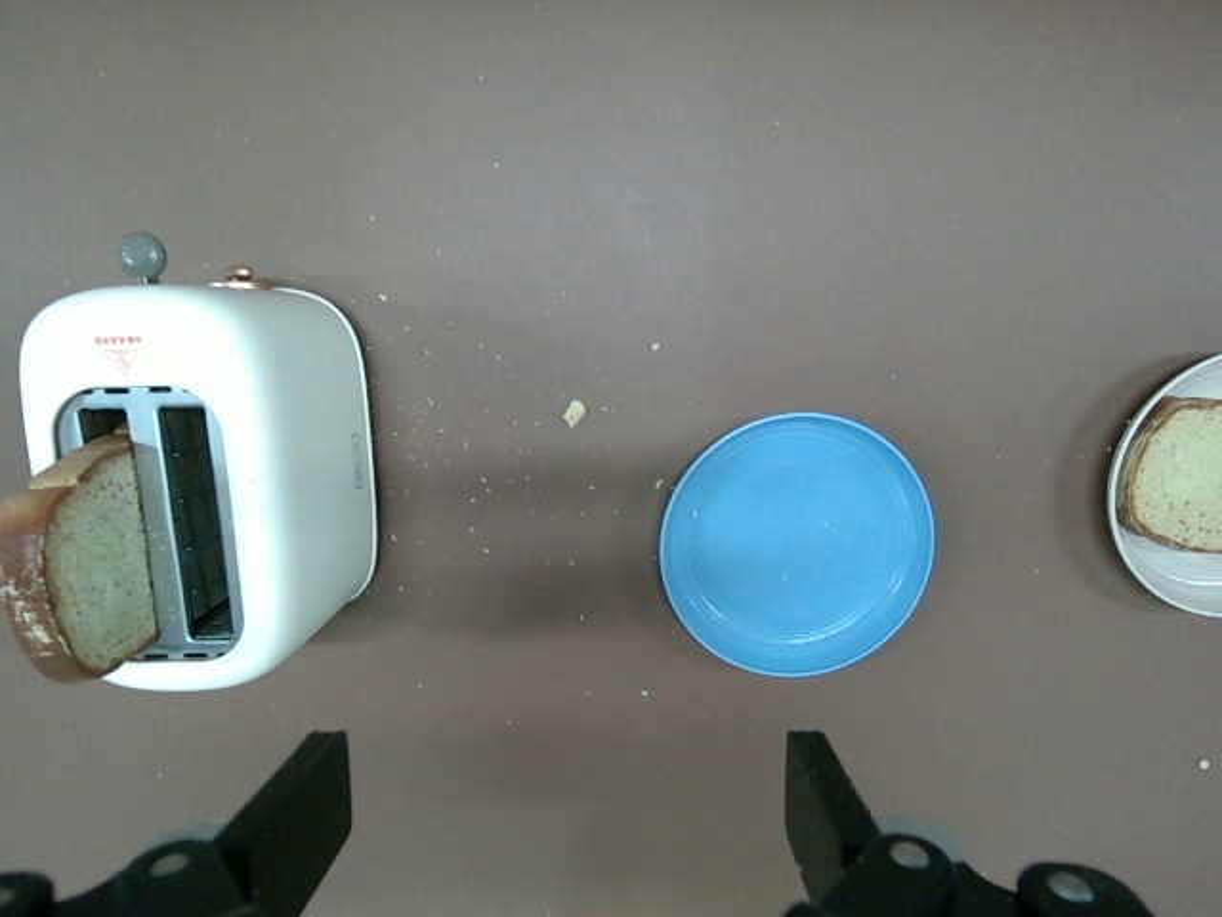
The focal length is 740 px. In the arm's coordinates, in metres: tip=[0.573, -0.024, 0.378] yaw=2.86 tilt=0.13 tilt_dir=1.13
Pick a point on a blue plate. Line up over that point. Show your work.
Blue plate: pixel (795, 554)
Going straight down, the gripper lands at: (613, 438)
Error right in the picture ~ 0.134 m
Error up in the picture ~ -0.089 m
Picture right, in the arm's axes = (cos(yaw), sin(yaw)) = (cos(2.86), sin(2.86)) = (-0.961, 0.278)
Picture up, in the arm's axes = (-sin(yaw), cos(yaw)) = (-0.278, -0.961)
Move = error right * picture right + error up * picture up = 0.134 * (-0.961, 0.278) + (-0.089) * (-0.278, -0.961) = (-0.104, 0.123) m
Target = tip + move = (0.573, -0.024) + (-0.104, 0.123) = (0.469, 0.099) m
Distance to move = sqrt((-0.104)**2 + 0.123**2) = 0.161 m
Lined up already (within 0.02 m)? 0.161 >= 0.02, so no
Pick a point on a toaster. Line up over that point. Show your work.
Toaster: pixel (231, 377)
Going straight down, the gripper lands at: (613, 438)
Error right in the picture ~ -0.190 m
Error up in the picture ~ 0.065 m
Picture right, in the arm's axes = (cos(yaw), sin(yaw)) = (cos(2.86), sin(2.86)) = (-0.961, 0.278)
Picture up, in the arm's axes = (-sin(yaw), cos(yaw)) = (-0.278, -0.961)
Move = error right * picture right + error up * picture up = -0.190 * (-0.961, 0.278) + 0.065 * (-0.278, -0.961) = (0.165, -0.115) m
Target = tip + move = (0.573, -0.024) + (0.165, -0.115) = (0.738, -0.139) m
Distance to move = sqrt(0.165**2 + (-0.115)**2) = 0.201 m
Lined up already (within 0.02 m)? 0.201 >= 0.02, so no
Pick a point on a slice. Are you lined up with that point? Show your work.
Slice: pixel (79, 602)
Going straight down, the gripper lands at: (613, 438)
Error right in the picture ~ -0.245 m
Error up in the picture ~ -0.033 m
Picture right, in the arm's axes = (cos(yaw), sin(yaw)) = (cos(2.86), sin(2.86)) = (-0.961, 0.278)
Picture up, in the arm's axes = (-sin(yaw), cos(yaw)) = (-0.278, -0.961)
Move = error right * picture right + error up * picture up = -0.245 * (-0.961, 0.278) + (-0.033) * (-0.278, -0.961) = (0.245, -0.036) m
Target = tip + move = (0.573, -0.024) + (0.245, -0.036) = (0.818, -0.060) m
Distance to move = sqrt(0.245**2 + (-0.036)**2) = 0.248 m
Lined up (within 0.02 m)? 0.248 >= 0.02, so no
